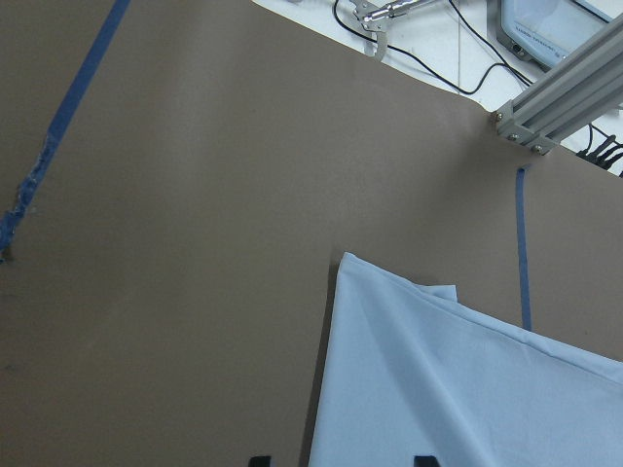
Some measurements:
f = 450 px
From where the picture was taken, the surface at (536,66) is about 748 mm away.
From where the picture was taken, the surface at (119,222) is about 291 mm away.
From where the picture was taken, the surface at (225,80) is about 364 mm away.
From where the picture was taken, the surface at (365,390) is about 315 mm away.
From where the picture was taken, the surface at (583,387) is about 396 mm away.
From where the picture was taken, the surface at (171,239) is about 300 mm away.
